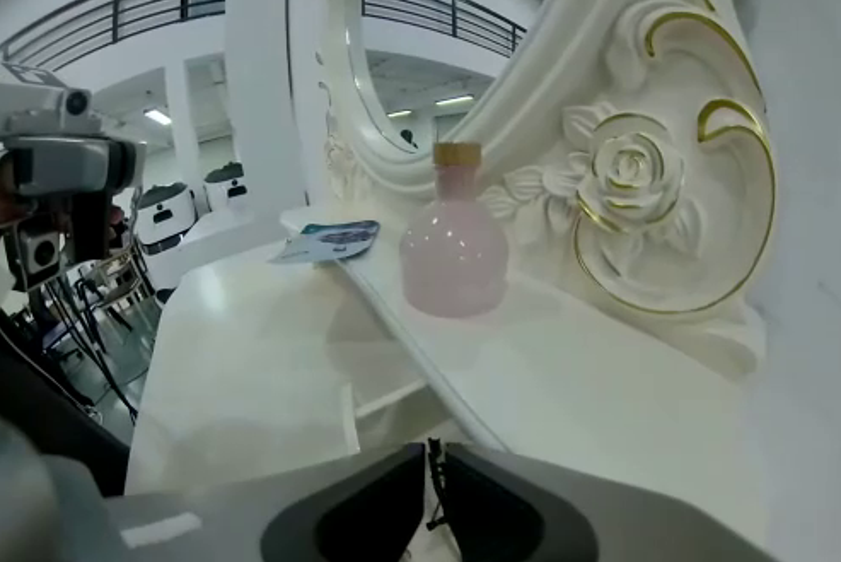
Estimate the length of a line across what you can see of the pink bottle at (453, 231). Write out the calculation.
Real span ≈ 10.5 cm
Opposite edges: (453, 142), (453, 316)
Span in the image = 316 - 142 = 174 px
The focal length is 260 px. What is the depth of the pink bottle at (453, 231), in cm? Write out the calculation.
Distance = focal length × real span / span in the image = 260 × 10.5 / 174 = 15.7 cm
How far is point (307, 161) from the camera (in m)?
0.860
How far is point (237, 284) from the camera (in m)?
0.431
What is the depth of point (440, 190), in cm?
15.0
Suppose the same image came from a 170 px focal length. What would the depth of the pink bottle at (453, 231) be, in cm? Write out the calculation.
Distance = focal length × real span / span in the image = 170 × 10.5 / 174 = 10.3 cm
